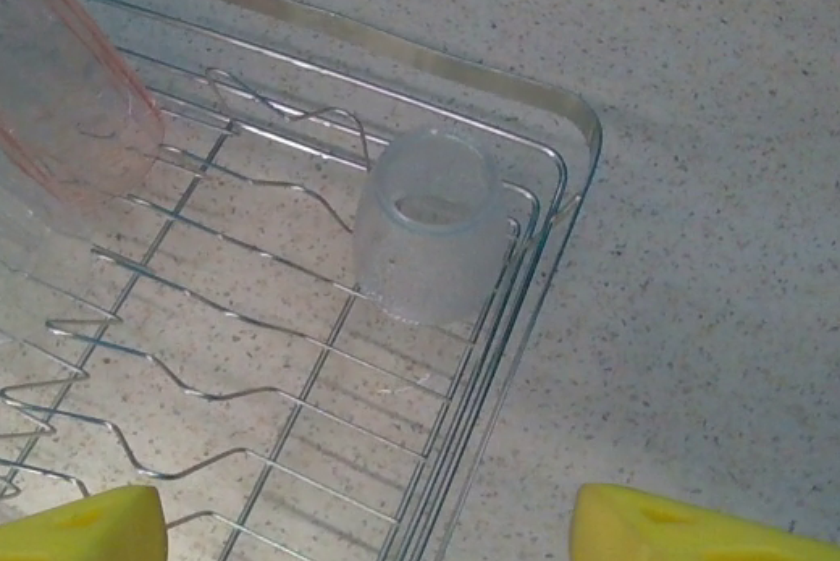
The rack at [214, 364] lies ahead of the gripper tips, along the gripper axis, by 213 millimetres.
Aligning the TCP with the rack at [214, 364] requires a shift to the left.
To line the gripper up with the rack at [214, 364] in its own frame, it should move 78 millimetres left and 114 millimetres down.
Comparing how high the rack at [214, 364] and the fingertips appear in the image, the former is higher.
